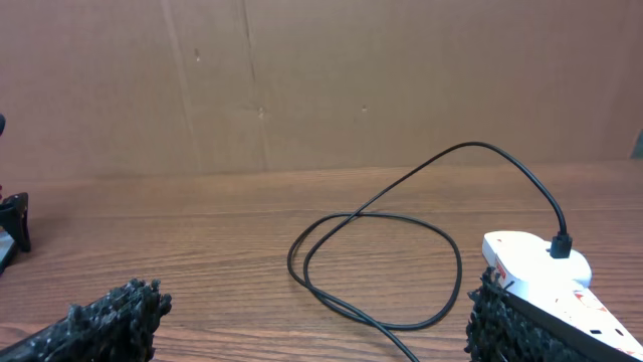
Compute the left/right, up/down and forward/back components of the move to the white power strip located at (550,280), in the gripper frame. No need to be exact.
Shift 19 centimeters to the right, 12 centimeters down and 14 centimeters forward.
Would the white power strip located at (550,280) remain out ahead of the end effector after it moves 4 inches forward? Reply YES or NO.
YES
